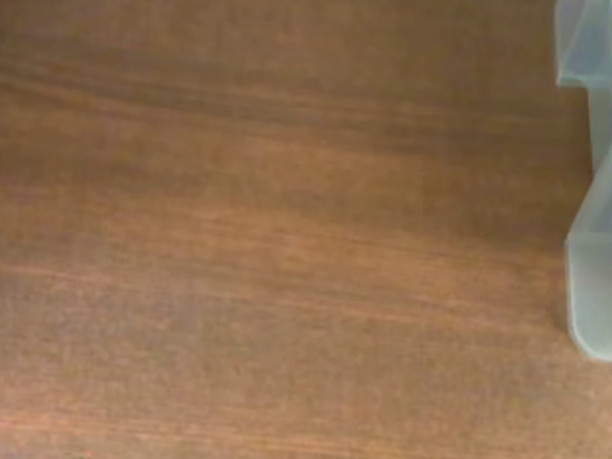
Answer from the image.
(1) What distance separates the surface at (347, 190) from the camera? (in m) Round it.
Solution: 0.36 meters
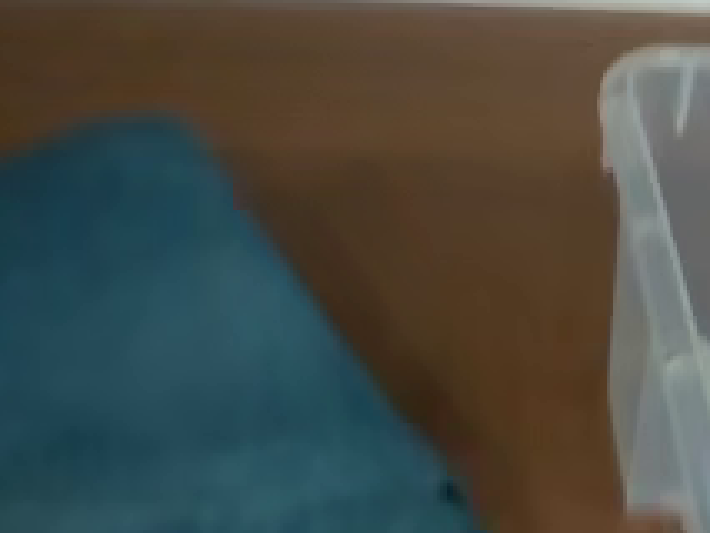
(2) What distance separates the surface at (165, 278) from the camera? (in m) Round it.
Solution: 0.39 meters
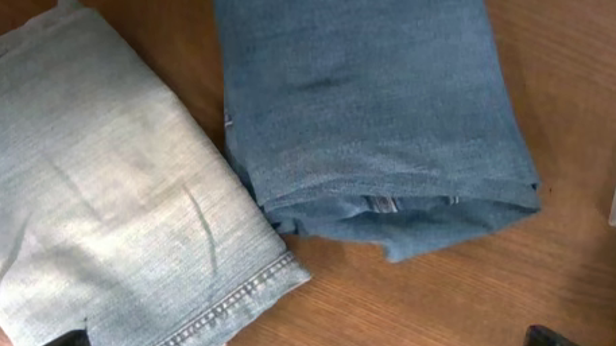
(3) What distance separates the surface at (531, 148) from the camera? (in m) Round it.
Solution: 0.33 meters
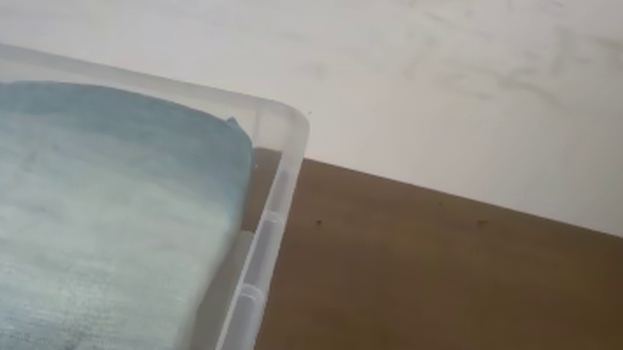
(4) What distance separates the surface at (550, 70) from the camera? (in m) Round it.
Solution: 0.57 meters
